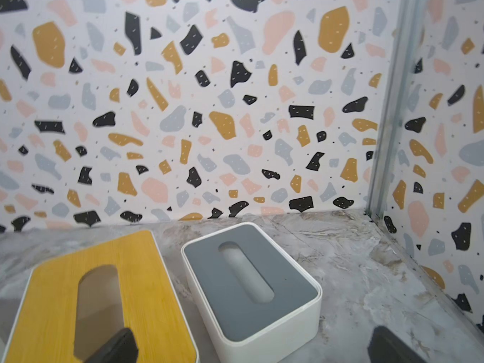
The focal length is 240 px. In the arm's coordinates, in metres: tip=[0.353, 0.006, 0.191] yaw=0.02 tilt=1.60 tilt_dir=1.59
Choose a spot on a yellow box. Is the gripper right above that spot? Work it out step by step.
Yellow box: at (46, 322)
Where the gripper would land: below the picture
Offset right in the picture ≈ -0.183 m
Offset up in the picture ≈ 0.080 m
Picture right, in the arm's axes = (cos(yaw), sin(yaw)) = (cos(0.02), sin(0.02)) = (1.000, 0.020)
Picture up, in the arm's axes = (-sin(yaw), cos(yaw)) = (-0.020, 1.000)
Move = offset right × picture right + offset up × picture up = -0.183 × (1.000, 0.020) + 0.080 × (-0.020, 1.000) = (-0.185, 0.076) m
Goal = tip + move = (0.353, 0.006) + (-0.185, 0.076) = (0.168, 0.082) m
Length of the move = √((-0.185)² + 0.076²) = 0.200 m
Lined up (within 0.02 m)? 0.200 ≥ 0.02, so no
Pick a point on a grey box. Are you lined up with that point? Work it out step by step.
Grey box: at (249, 283)
Where the gripper would land: below the picture
Offset right in the picture ≈ -0.013 m
Offset up in the picture ≈ 0.162 m
Picture right, in the arm's axes = (cos(yaw), sin(yaw)) = (cos(0.02), sin(0.02)) = (1.000, 0.020)
Picture up, in the arm's axes = (-sin(yaw), cos(yaw)) = (-0.020, 1.000)
Move = offset right × picture right + offset up × picture up = -0.013 × (1.000, 0.020) + 0.162 × (-0.020, 1.000) = (-0.016, 0.162) m
Goal = tip + move = (0.353, 0.006) + (-0.016, 0.162) = (0.337, 0.168) m
Length of the move = √((-0.016)² + 0.162²) = 0.163 m
Lined up (within 0.02 m)? 0.163 ≥ 0.02, so no
